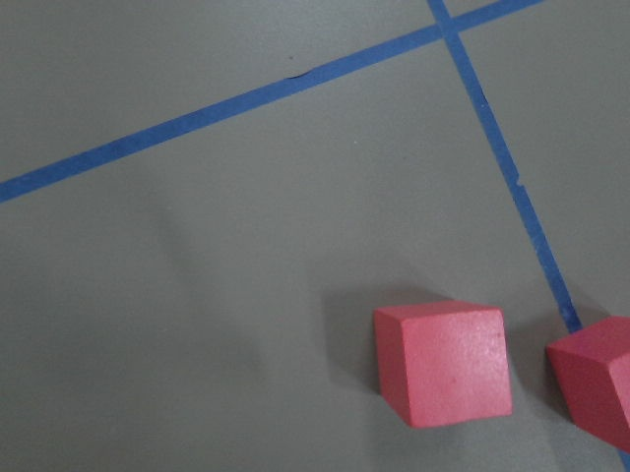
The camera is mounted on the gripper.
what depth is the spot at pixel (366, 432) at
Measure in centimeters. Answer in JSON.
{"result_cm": 25.5}
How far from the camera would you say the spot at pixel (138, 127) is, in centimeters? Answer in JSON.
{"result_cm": 24.9}
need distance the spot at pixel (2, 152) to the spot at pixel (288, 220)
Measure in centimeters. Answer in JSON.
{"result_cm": 15.5}
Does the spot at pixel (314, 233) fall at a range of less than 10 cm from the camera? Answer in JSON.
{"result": false}
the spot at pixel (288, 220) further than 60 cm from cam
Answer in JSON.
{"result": false}
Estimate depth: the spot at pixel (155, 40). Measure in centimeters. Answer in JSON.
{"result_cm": 25.3}
